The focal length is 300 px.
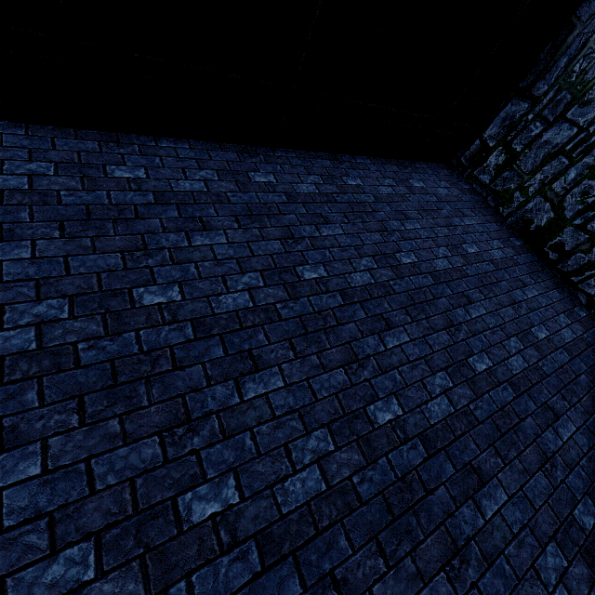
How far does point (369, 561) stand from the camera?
1905 mm

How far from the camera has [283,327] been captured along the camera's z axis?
8.66 ft

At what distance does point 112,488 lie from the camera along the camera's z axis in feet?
5.47

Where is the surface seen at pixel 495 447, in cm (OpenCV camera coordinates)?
(182, 138, 273)

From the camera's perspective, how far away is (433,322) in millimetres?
3385

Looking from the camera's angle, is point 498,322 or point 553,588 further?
point 498,322

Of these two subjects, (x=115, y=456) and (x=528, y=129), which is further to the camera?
(x=528, y=129)

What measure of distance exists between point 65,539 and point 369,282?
3.07 metres

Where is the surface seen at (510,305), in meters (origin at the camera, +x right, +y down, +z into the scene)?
(2.97, 0.11, 4.14)

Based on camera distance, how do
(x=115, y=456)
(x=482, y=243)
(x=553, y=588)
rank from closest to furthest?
(x=115, y=456)
(x=553, y=588)
(x=482, y=243)

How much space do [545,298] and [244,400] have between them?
491 cm

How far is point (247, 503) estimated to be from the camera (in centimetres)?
185

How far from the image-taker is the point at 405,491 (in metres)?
2.23

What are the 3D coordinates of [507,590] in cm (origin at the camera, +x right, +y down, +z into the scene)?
(148, 207, 210)

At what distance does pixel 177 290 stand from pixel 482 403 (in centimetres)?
311

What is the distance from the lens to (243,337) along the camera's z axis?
2.45 m

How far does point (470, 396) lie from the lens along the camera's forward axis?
9.75 feet

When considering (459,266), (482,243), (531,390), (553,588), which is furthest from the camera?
(482,243)

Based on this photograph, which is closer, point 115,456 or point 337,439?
point 115,456

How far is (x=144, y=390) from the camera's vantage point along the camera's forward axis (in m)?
1.99

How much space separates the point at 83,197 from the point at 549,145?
6758mm

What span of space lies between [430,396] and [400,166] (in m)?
4.22

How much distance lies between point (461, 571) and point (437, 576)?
215mm
